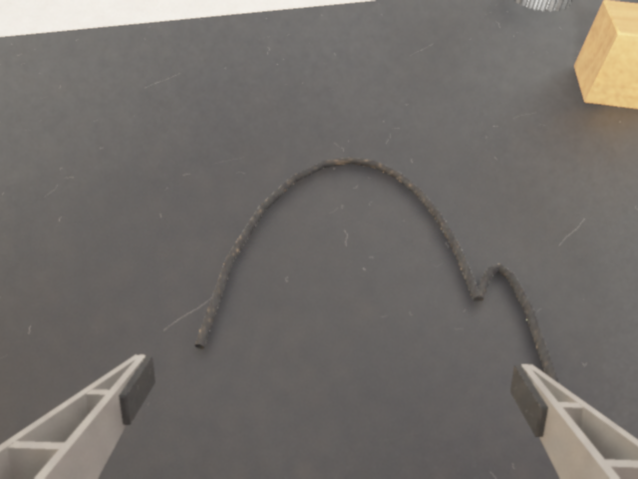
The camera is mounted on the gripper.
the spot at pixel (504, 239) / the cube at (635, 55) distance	141 millimetres.
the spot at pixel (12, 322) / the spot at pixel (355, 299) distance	129 millimetres.
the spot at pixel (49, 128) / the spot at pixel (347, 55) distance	183 millimetres.
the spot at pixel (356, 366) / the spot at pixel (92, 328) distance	99 millimetres.
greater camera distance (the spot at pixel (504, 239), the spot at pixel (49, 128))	The spot at pixel (49, 128).
